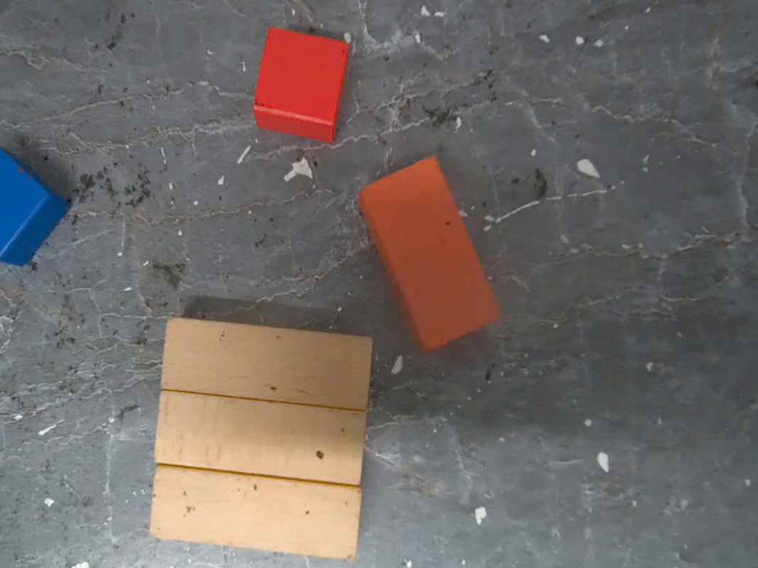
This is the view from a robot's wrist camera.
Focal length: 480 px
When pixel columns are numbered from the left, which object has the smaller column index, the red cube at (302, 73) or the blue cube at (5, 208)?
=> the blue cube
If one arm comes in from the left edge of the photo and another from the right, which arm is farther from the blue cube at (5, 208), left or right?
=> right
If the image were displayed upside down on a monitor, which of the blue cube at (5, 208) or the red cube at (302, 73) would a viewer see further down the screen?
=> the red cube
